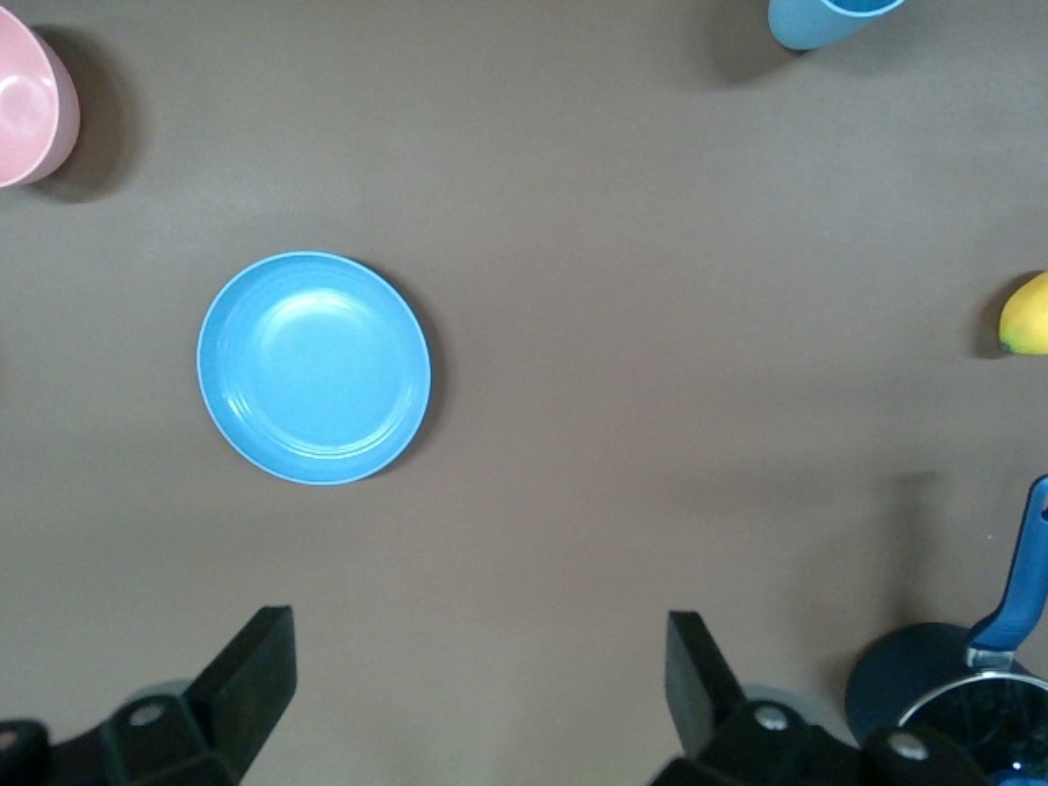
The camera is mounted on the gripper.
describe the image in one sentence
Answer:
A gripper's two black fingers reach over a plain grey-brown surface with a blue plate, parts of a pink bowl and a blue cup, a yellow lemon-like item and a dark blue pot at the edges.
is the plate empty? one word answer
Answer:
Yes
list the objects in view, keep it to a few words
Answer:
plate, pink bowl, blue cup, lemon, pot, gripper fingers
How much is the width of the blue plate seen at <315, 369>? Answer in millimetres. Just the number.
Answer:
201
